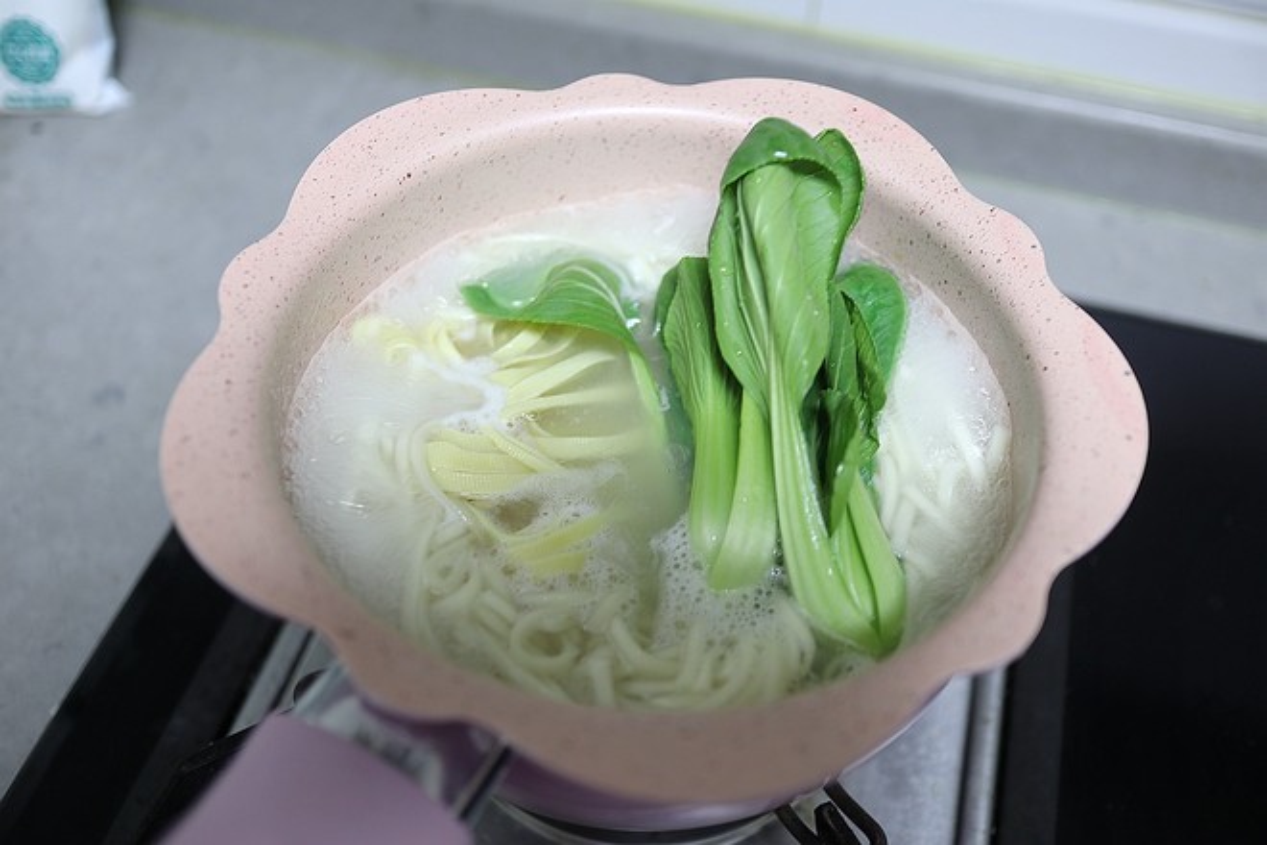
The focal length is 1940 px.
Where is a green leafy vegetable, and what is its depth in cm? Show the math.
Position in the image: (791, 377)
Endpoints: (764, 120), (826, 630)
Apparent size = sqrt((826 - 764)**2 + (630 - 120)**2) = 514 px
Actual size ~ 11.8 cm
Depth = focal length * actual size / apparent size = 1940 * 11.8 / 514 = 44.5 cm
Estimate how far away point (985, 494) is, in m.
0.445
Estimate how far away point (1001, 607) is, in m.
0.387
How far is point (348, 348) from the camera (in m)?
0.462
